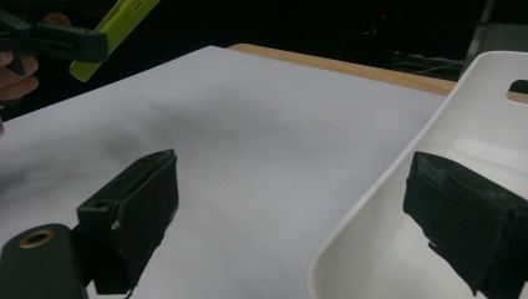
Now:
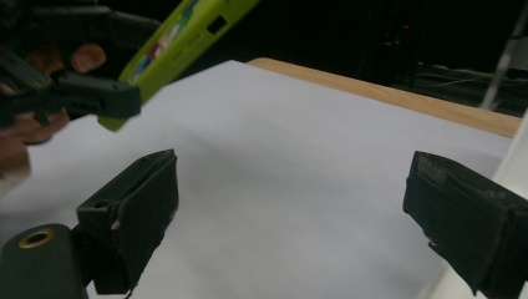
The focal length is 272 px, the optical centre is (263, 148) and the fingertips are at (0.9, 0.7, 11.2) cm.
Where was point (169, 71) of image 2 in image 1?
[131, 20]
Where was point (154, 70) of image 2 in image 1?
[118, 19]
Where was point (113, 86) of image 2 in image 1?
[85, 32]
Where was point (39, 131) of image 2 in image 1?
[12, 88]
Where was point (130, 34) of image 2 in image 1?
[94, 4]
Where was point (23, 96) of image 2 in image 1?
[5, 37]
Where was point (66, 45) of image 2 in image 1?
[37, 10]
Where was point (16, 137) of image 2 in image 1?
out of view
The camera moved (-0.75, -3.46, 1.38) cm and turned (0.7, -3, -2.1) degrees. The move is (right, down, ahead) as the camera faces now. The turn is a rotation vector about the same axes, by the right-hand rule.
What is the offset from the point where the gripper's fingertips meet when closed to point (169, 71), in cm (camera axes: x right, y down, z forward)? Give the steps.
Match in image 1: (131, 20)
Lens distortion: small
With the camera's turn undone = (131, 20) rotated by (-0.7, 3, 2.1) degrees = (153, 23)
Shift in y = 23 - 71 = -48 px
Pixels from centre = 23 - 148 = -125 px
Depth = (focal length * move down - pixels from centre * move ahead) / shift = (272 * (-3.46) - (-125) * 1.38) / (-48) = (-941.12 - (-172.5)) / (-48) = -768.62 / (-48) = 16.0 cm
Right of the camera = (x - centre x) * depth / focal length = (169 - 263) * 16.0 / 272 = -5.5 cm
Down from the camera = (y - centre y) * depth / focal length = (71 - 148) * 16.0 / 272 = -4.5 cm
From the fingertips = (right, down, depth) - fingertips = (-5.5, -4.5, 16.0) - (0.9, 0.7, 11.2) = (-6.4, -5.2, 4.8) cm
Between the fingers? no
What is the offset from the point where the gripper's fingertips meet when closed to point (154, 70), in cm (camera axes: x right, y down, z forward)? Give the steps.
Match in image 1: (118, 19)
Lens distortion: small
With the camera's turn undone = (118, 19) rotated by (-0.7, 3, 2.1) degrees = (141, 21)
Shift in y = 21 - 70 = -49 px
Pixels from centre = 21 - 148 = -127 px
Depth = (focal length * move down - pixels from centre * move ahead) / shift = (272 * (-3.46) - (-127) * 1.38) / (-49) = (-941.12 - (-175.26)) / (-49) = -765.86 / (-49) = 15.6 cm
Right of the camera = (x - centre x) * depth / focal length = (154 - 263) * 15.6 / 272 = -6.3 cm
Down from the camera = (y - centre y) * depth / focal length = (70 - 148) * 15.6 / 272 = -4.5 cm
From the fingertips = (right, down, depth) - fingertips = (-6.3, -4.5, 15.6) - (0.9, 0.7, 11.2) = (-7.2, -5.2, 4.4) cm
Between the fingers? no
